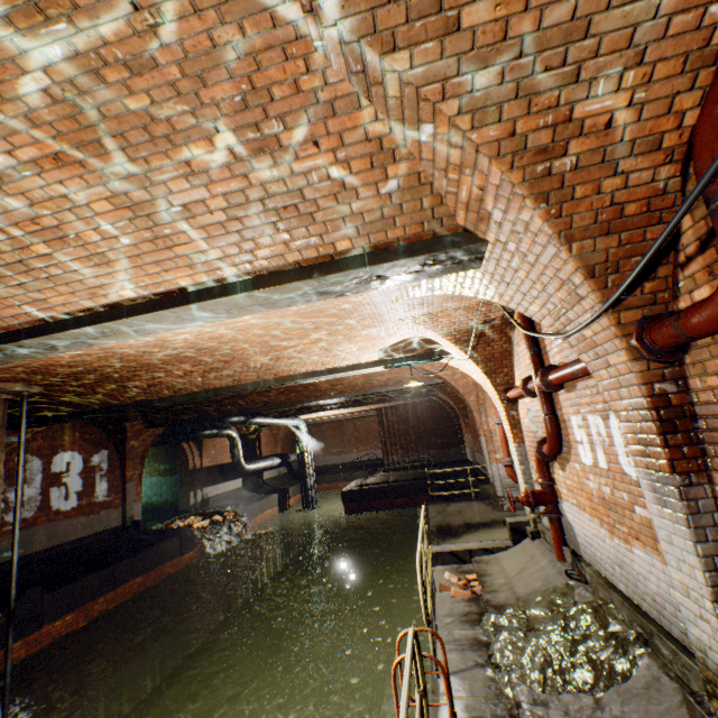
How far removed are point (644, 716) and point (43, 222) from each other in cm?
613

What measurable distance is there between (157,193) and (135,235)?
521 millimetres

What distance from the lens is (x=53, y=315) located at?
372cm

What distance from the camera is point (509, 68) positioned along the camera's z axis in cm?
189

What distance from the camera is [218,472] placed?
20891 millimetres

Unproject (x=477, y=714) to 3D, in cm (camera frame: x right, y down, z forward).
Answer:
(117, 352, 355)

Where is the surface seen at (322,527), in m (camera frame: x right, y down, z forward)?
(-3.02, 13.99, 29.75)

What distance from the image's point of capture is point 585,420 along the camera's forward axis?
4.31 m

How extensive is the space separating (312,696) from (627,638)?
485 inches

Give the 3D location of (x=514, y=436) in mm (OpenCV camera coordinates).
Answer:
(3197, 1604, 7387)

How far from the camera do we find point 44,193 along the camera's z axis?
8.02 ft

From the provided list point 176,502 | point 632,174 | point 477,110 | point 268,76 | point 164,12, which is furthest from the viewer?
point 176,502

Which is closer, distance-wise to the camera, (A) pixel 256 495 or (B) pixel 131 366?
(B) pixel 131 366

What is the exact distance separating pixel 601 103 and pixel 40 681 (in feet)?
47.8

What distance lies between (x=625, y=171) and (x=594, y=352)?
4.72ft

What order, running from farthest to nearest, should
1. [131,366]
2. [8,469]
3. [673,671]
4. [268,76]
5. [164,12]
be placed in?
[8,469], [131,366], [673,671], [268,76], [164,12]

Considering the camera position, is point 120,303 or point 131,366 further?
point 131,366

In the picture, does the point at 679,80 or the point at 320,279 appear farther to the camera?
the point at 320,279

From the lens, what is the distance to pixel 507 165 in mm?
2242

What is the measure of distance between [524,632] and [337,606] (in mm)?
16035

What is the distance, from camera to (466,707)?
3.66m

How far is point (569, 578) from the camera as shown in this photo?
5.16m

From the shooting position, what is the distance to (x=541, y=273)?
2973mm
